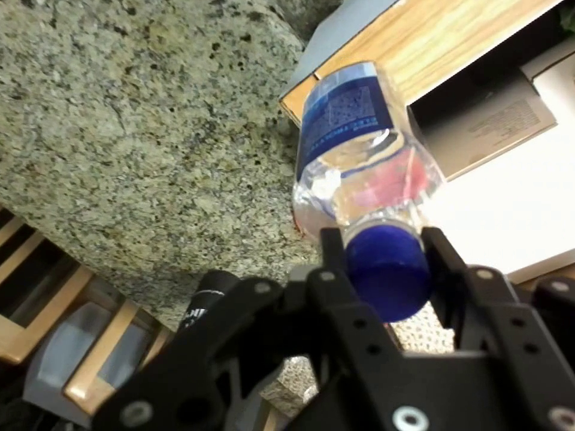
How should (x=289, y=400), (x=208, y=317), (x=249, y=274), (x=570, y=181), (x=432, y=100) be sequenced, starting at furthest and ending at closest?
(x=289, y=400) > (x=249, y=274) > (x=432, y=100) > (x=570, y=181) > (x=208, y=317)

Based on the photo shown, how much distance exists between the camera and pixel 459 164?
39.1 centimetres

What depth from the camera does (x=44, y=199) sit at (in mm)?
640

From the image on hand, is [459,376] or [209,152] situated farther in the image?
[209,152]

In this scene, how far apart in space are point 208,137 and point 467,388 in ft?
1.58

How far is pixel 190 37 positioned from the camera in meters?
0.46

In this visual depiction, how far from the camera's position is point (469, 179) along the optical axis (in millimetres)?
384

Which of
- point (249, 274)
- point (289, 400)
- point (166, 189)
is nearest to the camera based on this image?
point (166, 189)

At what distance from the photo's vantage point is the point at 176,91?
1.646 feet

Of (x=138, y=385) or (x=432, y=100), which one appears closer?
(x=138, y=385)

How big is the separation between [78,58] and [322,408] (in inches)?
20.70

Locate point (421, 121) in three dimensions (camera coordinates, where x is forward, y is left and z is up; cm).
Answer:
(50.8, -15.6, 11.0)

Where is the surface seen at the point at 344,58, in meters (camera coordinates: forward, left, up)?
(0.308, -0.040, 0.111)

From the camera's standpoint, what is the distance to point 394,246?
0.15m

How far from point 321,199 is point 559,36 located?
0.35 meters

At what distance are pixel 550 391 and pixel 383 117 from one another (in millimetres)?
139

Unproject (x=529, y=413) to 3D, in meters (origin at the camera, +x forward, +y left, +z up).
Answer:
(0.070, -0.039, -0.032)

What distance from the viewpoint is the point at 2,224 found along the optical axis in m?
1.44

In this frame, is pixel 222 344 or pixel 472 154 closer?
pixel 222 344

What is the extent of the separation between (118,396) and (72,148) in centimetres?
56.2

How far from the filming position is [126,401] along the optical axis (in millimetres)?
83

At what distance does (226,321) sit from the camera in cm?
10.6

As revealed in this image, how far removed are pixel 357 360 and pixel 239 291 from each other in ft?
0.14
